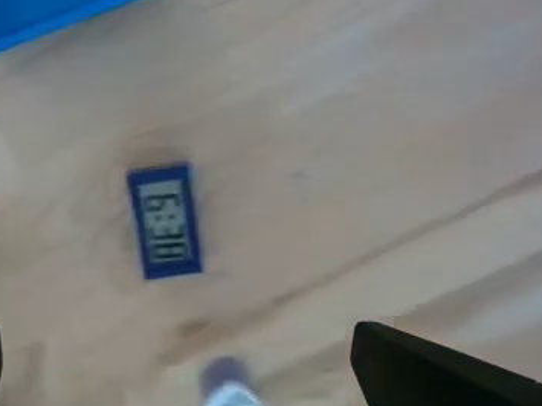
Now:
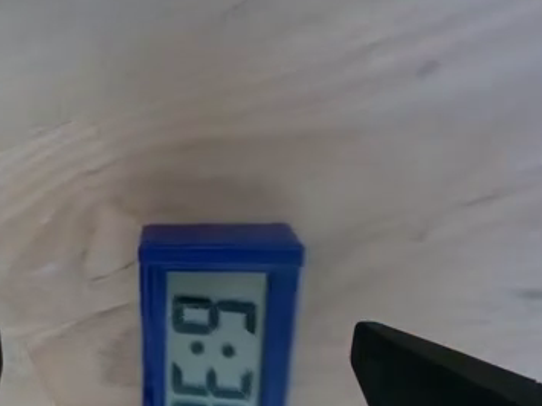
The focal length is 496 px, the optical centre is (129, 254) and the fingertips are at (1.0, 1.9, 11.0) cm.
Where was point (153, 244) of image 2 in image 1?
[132, 175]
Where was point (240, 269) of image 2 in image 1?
[169, 180]
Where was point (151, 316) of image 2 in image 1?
[137, 208]
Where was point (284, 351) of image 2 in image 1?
[193, 213]
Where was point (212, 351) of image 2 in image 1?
[165, 218]
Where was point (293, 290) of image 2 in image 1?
[190, 185]
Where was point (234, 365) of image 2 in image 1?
[175, 223]
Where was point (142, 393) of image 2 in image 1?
[138, 243]
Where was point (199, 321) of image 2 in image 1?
[156, 205]
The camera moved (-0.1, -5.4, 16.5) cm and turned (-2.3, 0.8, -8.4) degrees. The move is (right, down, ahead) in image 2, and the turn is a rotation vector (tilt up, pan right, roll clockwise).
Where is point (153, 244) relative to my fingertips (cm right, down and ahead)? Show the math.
Match in image 1: (132, 175)
Lens distortion: small
Corrected for the turn = (132, 175) rotated by (2.3, -0.8, 8.4) degrees = (138, 155)
Parallax in y = 155 − 244 = -89 px
Pixels from centre = 155 − 254 = -99 px
Depth = (focal length × move down − pixels from centre × move ahead) / parallax = (496 × (-5.4) − (-99) × 16.5) / (-89) = (-2678.4 − (-1633.5)) / (-89) = -1044.9 / (-89) = 11.7 cm
Right of the camera = (x − centre x) × depth / focal length = (153 − 129) × 11.7 / 496 = 0.6 cm
Down from the camera = (y − centre y) × depth / focal length = (244 − 254) × 11.7 / 496 = -0.2 cm
Offset = (right, down, depth) − fingertips = (0.6, -0.2, 11.7) − (1.0, 1.9, 11.0) = (-0.4, -2.1, 0.7) cm
Would the fingertips close on that exact spot? no
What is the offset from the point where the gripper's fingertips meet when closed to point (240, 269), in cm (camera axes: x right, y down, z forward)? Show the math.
Match in image 1: (169, 180)
Lens distortion: small
Corrected for the turn = (169, 180) rotated by (2.3, -0.8, 8.4) degrees = (174, 166)
Parallax in y = 166 − 269 = -103 px
Pixels from centre = 166 − 254 = -88 px
Depth = (focal length × move down − pixels from centre × move ahead) / parallax = (496 × (-5.4) − (-88) × 16.5) / (-103) = (-2678.4 − (-1452)) / (-103) = -1226.4 / (-103) = 11.9 cm
Right of the camera = (x − centre x) × depth / focal length = (240 − 129) × 11.9 / 496 = 2.7 cm
Down from the camera = (y − centre y) × depth / focal length = (269 − 254) × 11.9 / 496 = 0.4 cm
Offset = (right, down, depth) − fingertips = (2.7, 0.4, 11.9) − (1.0, 1.9, 11.0) = (1.7, -1.5, 0.9) cm
Would the fingertips close on that exact spot? maybe
